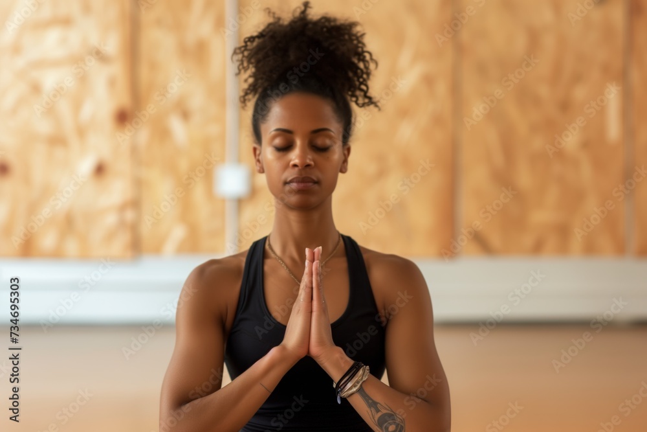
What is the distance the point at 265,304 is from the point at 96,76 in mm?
6492

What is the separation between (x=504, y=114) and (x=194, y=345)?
681 centimetres

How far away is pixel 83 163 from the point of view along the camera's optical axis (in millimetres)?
9125

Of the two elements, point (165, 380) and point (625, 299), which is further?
point (625, 299)

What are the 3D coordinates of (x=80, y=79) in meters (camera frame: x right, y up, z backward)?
(-1.57, 0.88, -9.06)

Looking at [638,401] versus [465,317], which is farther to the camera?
[465,317]

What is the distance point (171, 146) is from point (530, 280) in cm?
254

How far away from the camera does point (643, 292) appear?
369 inches

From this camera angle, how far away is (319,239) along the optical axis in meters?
3.02

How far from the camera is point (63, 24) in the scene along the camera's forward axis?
29.6 ft

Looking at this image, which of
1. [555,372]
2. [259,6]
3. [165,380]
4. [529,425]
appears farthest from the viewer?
[259,6]

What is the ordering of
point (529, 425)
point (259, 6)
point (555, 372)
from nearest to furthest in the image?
point (529, 425) → point (555, 372) → point (259, 6)

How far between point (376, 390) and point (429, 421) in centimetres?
12

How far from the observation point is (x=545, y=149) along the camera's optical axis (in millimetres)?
9344

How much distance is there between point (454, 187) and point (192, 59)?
1.93 m

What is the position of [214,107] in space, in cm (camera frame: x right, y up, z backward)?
(-71, 71, -916)

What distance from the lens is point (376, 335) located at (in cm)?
283

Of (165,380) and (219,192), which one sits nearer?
(165,380)

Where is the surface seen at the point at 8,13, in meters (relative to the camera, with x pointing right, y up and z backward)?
(-2.02, 1.30, -8.99)

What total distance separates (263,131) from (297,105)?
0.43ft

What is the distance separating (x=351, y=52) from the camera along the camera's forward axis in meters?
3.09

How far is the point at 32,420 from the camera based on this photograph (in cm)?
510

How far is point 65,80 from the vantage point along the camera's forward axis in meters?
9.04
